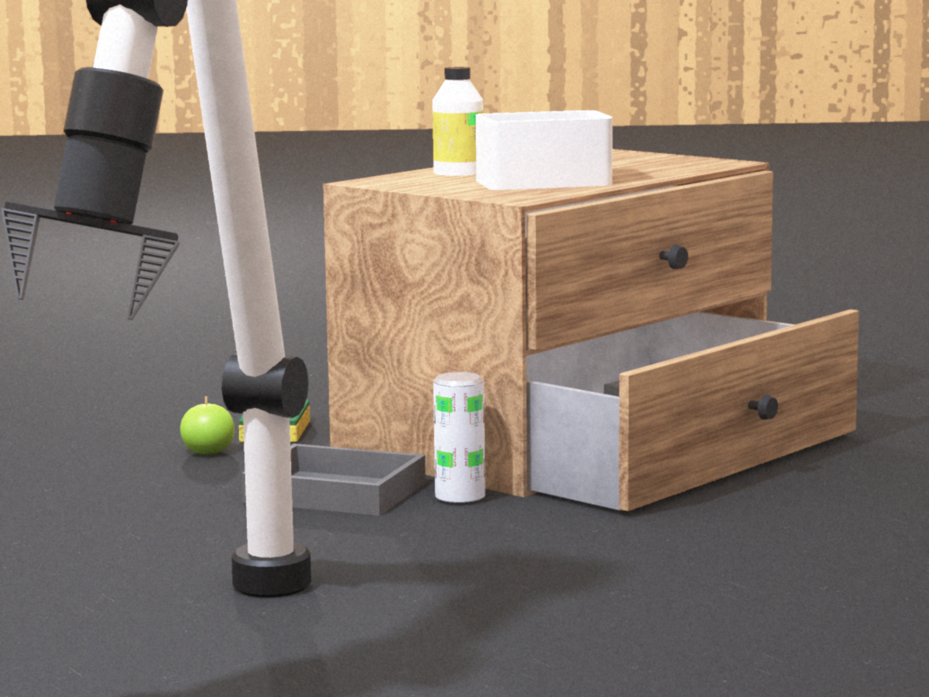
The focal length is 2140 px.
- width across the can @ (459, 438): 0.05 m
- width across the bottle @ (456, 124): 0.05 m
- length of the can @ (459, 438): 0.14 m
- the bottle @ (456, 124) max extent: 0.12 m
